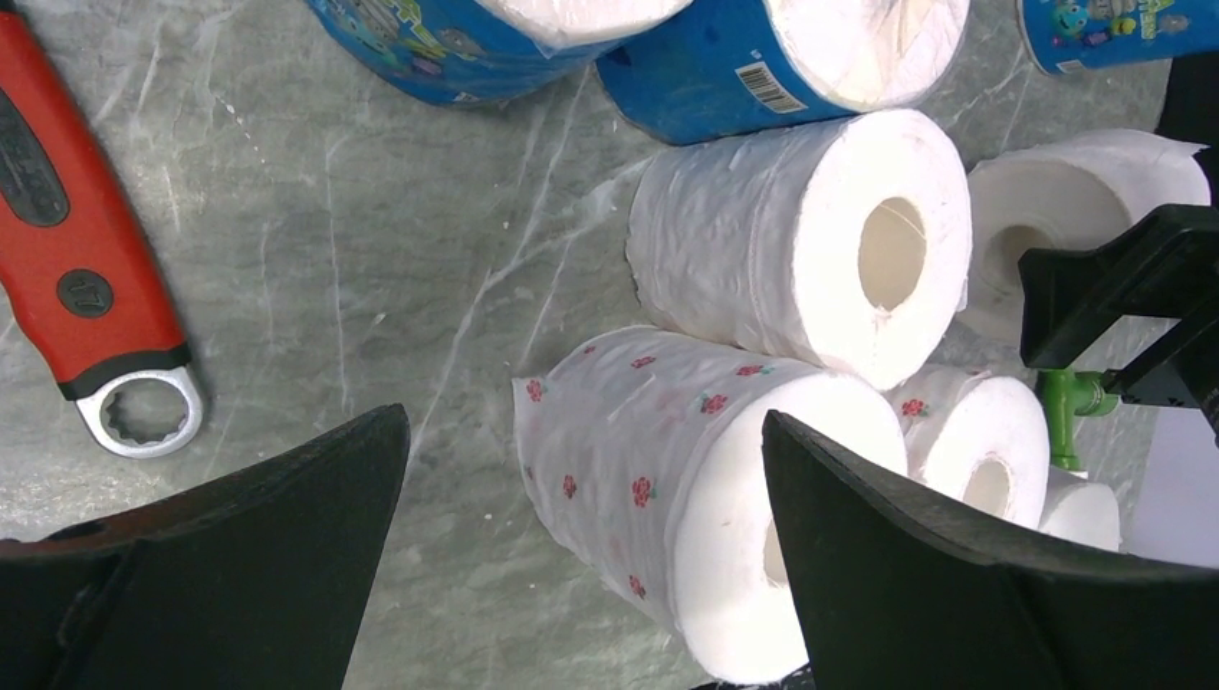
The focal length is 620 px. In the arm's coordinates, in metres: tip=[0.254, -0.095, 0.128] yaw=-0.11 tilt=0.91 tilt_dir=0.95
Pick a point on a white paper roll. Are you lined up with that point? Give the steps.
White paper roll: at (641, 416)
Where the gripper would land if it went straight down: (436, 358)
Gap right in the picture ≈ 0.046 m
Gap up in the picture ≈ -0.012 m
Picture right, in the arm's axes = (cos(yaw), sin(yaw)) = (cos(-0.11), sin(-0.11)) = (0.994, -0.110)
Picture up, in the arm's axes = (-sin(yaw), cos(yaw)) = (0.110, 0.994)
Move = gap right × picture right + gap up × picture up = 0.046 × (0.994, -0.110) + (-0.012) × (0.110, 0.994) = (0.044, -0.017) m
Target = tip + move = (0.254, -0.095) + (0.044, -0.017) = (0.298, -0.112) m
Distance to move = √(0.044² + (-0.017)²) = 0.047 m
Lined up (within 0.02 m)? 0.047 ≥ 0.02, so no
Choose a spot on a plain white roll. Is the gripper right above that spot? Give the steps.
Plain white roll: at (798, 245)
Where the gripper would land if it went straight down: (436, 358)
Gap right in the picture ≈ 0.088 m
Gap up in the picture ≈ 0.045 m
Picture right, in the arm's axes = (cos(yaw), sin(yaw)) = (cos(-0.11), sin(-0.11)) = (0.994, -0.110)
Picture up, in the arm's axes = (-sin(yaw), cos(yaw)) = (0.110, 0.994)
Move = gap right × picture right + gap up × picture up = 0.088 × (0.994, -0.110) + 0.045 × (0.110, 0.994) = (0.092, 0.035) m
Target = tip + move = (0.254, -0.095) + (0.092, 0.035) = (0.346, -0.060) m
Distance to move = √(0.092² + 0.035²) = 0.098 m
Lined up (within 0.02 m)? 0.098 ≥ 0.02, so no
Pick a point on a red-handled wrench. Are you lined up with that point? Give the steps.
Red-handled wrench: at (95, 315)
Where the gripper would land if it went straight down: (436, 358)
Gap right in the picture ≈ -0.105 m
Gap up in the picture ≈ 0.022 m
Picture right, in the arm's axes = (cos(yaw), sin(yaw)) = (cos(-0.11), sin(-0.11)) = (0.994, -0.110)
Picture up, in the arm's axes = (-sin(yaw), cos(yaw)) = (0.110, 0.994)
Move = gap right × picture right + gap up × picture up = -0.105 × (0.994, -0.110) + 0.022 × (0.110, 0.994) = (-0.102, 0.033) m
Target = tip + move = (0.254, -0.095) + (-0.102, 0.033) = (0.152, -0.062) m
Distance to move = √((-0.102)² + 0.033²) = 0.107 m
Lined up (within 0.02 m)? 0.107 ≥ 0.02, so no
